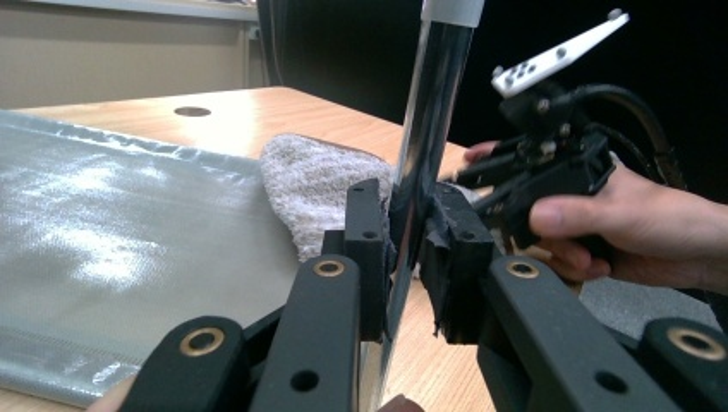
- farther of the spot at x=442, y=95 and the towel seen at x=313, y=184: the towel seen at x=313, y=184
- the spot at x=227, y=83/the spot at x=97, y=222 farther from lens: the spot at x=227, y=83
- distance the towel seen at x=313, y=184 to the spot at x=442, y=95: 20.6 cm
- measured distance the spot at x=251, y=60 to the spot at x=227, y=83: 17.5 cm
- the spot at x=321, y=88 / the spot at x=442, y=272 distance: 140.8 cm
